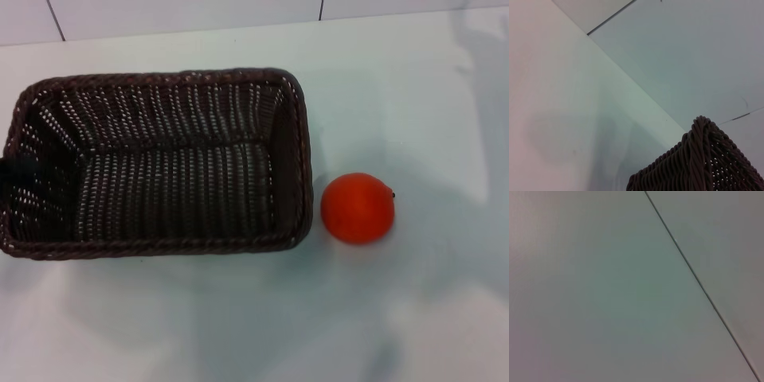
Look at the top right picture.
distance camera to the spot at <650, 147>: 422 millimeters
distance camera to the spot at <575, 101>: 308 millimeters
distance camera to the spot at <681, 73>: 482 millimeters
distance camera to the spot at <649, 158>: 399 millimeters
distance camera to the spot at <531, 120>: 237 millimeters
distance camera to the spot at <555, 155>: 242 millimeters
